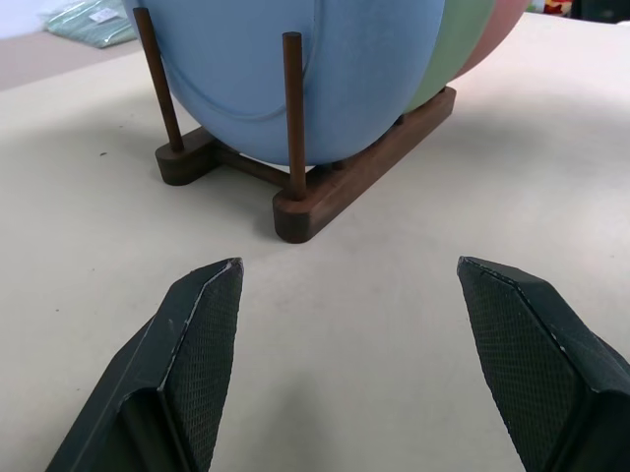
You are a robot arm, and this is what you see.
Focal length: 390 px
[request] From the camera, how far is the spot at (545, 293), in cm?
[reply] 7.3 cm.
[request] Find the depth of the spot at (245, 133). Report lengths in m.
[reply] 0.211 m.
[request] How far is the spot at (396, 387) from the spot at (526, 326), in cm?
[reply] 7.5 cm.
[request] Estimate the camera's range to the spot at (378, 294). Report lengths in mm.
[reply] 172 mm.
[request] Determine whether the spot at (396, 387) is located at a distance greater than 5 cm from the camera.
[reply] Yes.
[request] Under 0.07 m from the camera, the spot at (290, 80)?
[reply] No.
